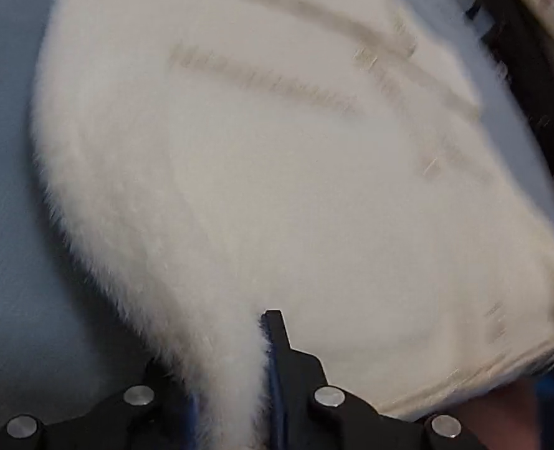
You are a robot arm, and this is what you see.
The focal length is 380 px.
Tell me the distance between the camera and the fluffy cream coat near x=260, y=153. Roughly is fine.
About 192 millimetres.
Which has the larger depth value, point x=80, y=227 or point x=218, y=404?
Point x=80, y=227.
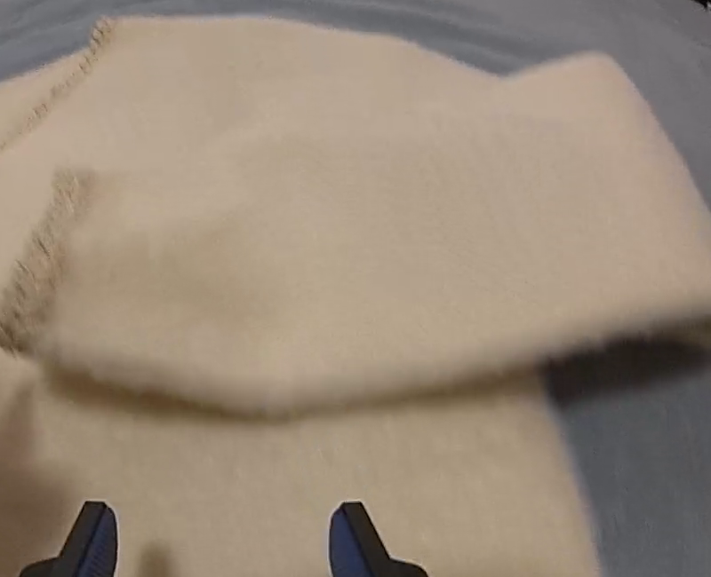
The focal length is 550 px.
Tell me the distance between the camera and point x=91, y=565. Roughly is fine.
About 81 millimetres.
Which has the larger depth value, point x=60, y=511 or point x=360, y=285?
Point x=360, y=285.
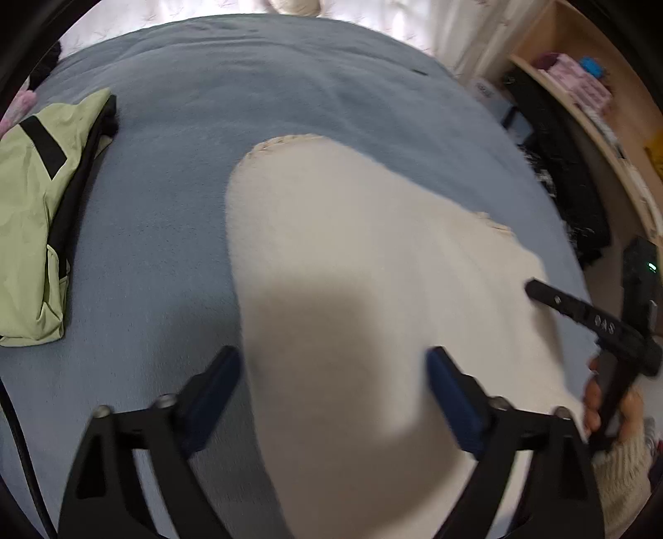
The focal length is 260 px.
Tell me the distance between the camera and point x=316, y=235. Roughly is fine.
About 140 millimetres.
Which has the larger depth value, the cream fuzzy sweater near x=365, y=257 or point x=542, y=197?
Point x=542, y=197.
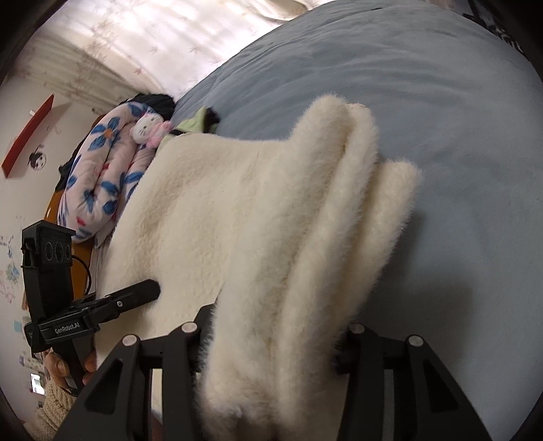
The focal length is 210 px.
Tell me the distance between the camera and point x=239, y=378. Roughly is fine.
About 61 millimetres.
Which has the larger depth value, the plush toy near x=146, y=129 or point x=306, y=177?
The plush toy near x=146, y=129.
